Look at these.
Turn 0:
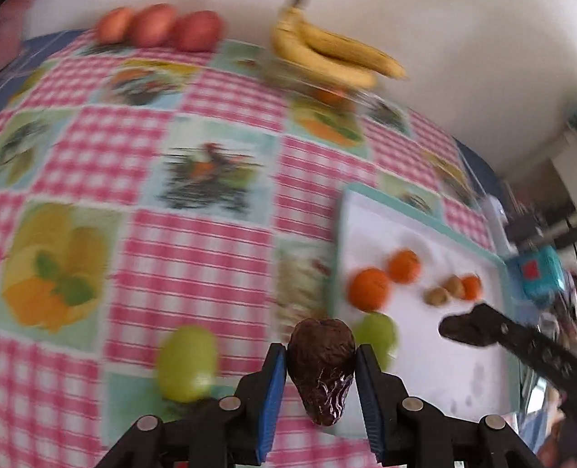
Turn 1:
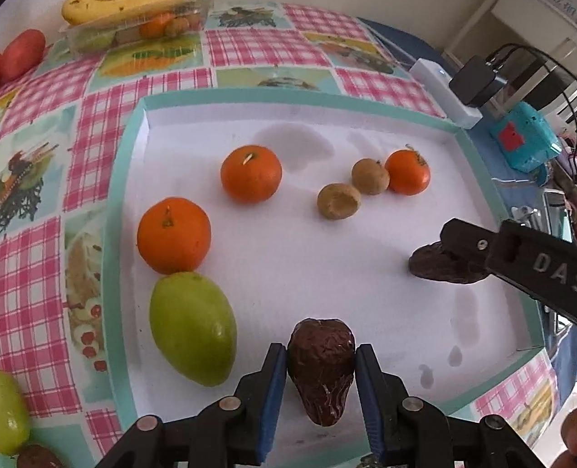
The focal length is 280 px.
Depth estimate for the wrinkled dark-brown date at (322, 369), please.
about 10.2 centimetres
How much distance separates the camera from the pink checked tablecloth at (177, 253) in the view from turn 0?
about 20.8 centimetres
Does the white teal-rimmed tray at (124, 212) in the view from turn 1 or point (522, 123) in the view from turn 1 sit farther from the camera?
point (522, 123) in the view from turn 1
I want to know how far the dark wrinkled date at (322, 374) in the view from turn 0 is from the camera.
about 10.5 centimetres
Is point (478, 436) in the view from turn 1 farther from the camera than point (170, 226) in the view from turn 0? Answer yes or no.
no
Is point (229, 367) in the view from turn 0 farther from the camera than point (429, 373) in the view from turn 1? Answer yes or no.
yes
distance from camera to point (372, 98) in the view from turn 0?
about 34.8 centimetres
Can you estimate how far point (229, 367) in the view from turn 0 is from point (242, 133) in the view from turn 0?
about 23.3 centimetres
